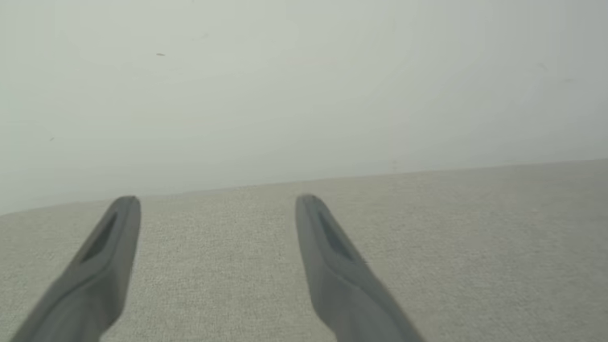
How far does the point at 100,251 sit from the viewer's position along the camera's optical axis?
0.08 metres

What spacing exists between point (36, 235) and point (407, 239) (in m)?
0.41

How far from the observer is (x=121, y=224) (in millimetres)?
88

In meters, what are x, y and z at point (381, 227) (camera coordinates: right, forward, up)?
(0.076, 0.406, -0.056)

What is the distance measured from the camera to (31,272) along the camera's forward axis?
1.122ft

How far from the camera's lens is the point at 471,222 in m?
0.41

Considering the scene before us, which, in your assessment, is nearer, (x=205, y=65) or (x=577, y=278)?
(x=577, y=278)

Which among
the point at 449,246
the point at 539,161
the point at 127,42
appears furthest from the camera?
the point at 539,161

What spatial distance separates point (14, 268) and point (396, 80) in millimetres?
596

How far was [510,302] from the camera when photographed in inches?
12.30

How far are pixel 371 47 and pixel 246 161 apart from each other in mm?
271

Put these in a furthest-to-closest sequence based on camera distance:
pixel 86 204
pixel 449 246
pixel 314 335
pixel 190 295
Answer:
pixel 86 204 > pixel 449 246 > pixel 190 295 > pixel 314 335

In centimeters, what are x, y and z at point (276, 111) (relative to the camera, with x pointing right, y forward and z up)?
(-4.5, 65.5, 9.9)

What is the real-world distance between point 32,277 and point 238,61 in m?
0.42

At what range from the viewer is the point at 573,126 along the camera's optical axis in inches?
29.73

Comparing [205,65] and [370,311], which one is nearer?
[370,311]

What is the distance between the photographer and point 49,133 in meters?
0.61

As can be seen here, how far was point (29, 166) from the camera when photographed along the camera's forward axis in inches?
24.58

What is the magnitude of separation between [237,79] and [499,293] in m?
0.46

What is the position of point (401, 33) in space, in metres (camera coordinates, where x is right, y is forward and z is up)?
(0.149, 0.641, 0.213)

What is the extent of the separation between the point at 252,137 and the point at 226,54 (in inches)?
5.58

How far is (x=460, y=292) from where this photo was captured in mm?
321

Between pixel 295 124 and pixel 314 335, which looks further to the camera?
pixel 295 124
